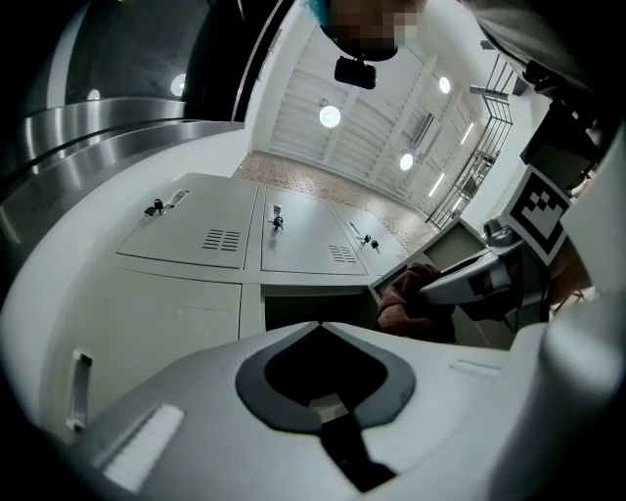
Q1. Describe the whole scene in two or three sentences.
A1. The view is strongly curved by a fisheye lens, with pale lockers with vents and keys across the middle and part of the gripper in the foreground. A black and white square marker is on the right, near a dark reddish-brown item in an open compartment. Behind, there is a brick wall, a metal railing and a white ceiling with round, glowing lamps.

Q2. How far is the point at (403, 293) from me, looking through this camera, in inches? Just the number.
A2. 6.5

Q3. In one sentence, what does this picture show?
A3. A wide fisheye view from a gripper shows a bank of pale metal lockers, some with keys in their locks, in a bright room with a high white ceiling.

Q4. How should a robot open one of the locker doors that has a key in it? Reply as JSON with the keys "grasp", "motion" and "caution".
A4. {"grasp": "pinch the key gently by its head", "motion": "turn the key to unlock, then pull the door open slowly", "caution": "do not bend the key or force the door if it resists"}

